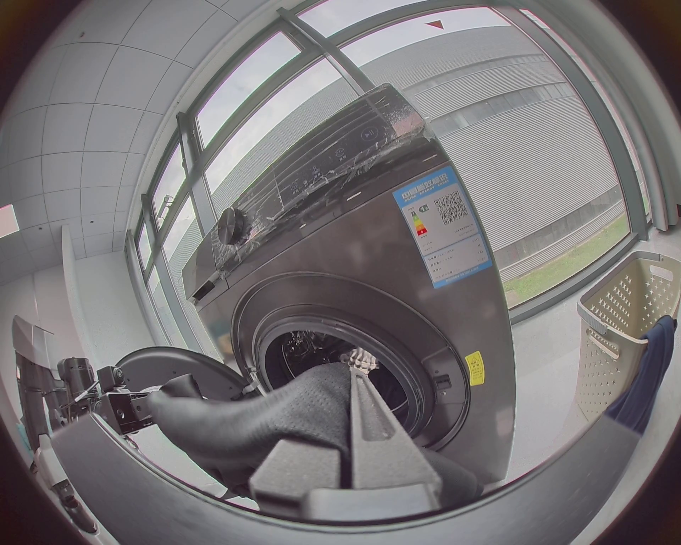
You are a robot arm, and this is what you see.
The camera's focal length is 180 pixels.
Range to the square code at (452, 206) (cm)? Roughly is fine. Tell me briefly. 16 cm.
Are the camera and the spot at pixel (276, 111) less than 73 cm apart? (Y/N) N
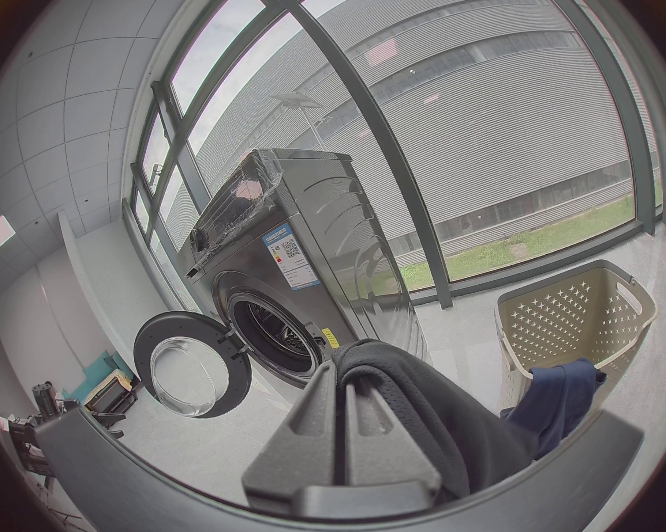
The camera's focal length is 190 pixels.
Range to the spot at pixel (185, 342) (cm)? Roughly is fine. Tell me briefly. 52 cm.
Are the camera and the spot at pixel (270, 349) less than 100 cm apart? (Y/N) Y
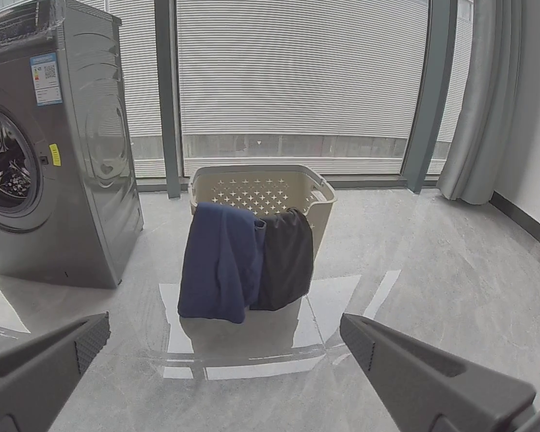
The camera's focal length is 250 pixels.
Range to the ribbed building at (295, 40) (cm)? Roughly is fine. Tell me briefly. 109 cm.
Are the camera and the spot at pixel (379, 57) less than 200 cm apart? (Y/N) Y
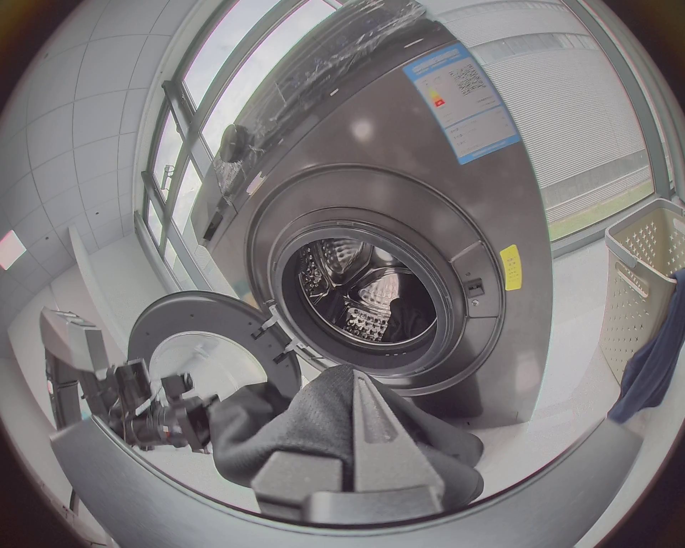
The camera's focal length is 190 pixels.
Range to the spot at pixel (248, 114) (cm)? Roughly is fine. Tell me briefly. 19 cm.
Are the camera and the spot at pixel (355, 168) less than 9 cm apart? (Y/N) N
